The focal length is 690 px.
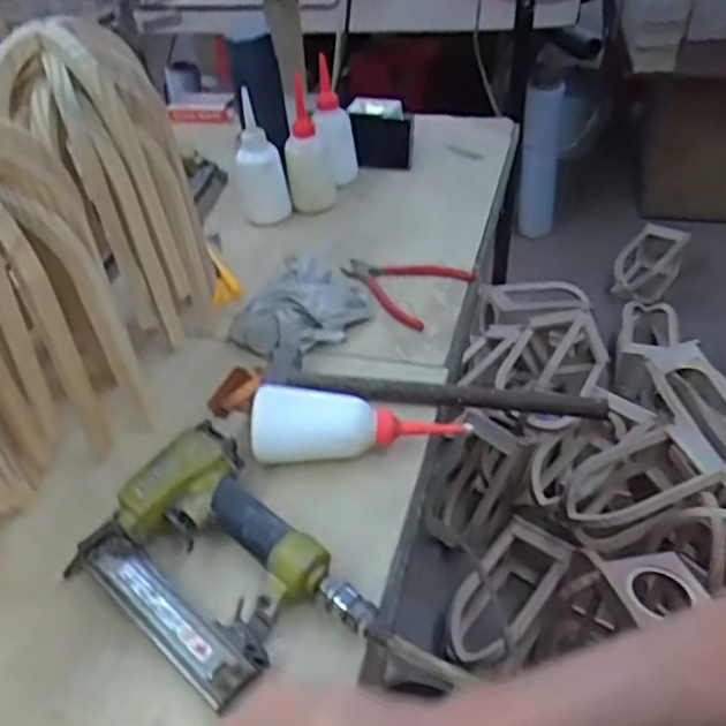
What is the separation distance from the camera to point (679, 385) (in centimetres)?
128.4

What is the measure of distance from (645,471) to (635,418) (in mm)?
100

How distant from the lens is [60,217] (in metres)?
0.527

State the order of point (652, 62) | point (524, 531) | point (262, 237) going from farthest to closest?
point (652, 62) > point (524, 531) > point (262, 237)

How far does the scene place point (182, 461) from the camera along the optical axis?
22.12 inches

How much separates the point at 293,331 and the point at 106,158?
23.4 centimetres

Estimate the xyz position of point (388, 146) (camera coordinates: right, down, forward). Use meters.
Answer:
(0.037, -0.309, 0.995)

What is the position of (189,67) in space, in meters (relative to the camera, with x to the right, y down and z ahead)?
(-0.619, -1.055, 2.481)

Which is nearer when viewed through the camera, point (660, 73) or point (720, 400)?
point (720, 400)

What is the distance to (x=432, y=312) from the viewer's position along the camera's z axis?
741mm

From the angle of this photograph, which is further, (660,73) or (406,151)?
(660,73)

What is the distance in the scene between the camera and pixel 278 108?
0.981m

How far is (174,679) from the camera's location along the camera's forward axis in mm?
462

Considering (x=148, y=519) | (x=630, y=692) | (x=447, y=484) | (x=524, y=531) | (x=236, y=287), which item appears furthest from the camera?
(x=447, y=484)

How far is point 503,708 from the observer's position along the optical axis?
376 mm

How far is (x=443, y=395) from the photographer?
25.08 inches

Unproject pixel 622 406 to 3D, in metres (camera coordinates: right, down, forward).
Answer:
(0.452, 0.075, 1.208)

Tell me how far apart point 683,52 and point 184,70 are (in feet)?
5.500

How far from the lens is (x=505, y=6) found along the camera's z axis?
4.728ft

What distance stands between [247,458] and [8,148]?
11.76 inches

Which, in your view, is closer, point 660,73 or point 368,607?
point 368,607

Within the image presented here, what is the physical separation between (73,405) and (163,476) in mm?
106

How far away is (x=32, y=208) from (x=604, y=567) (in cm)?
82.2
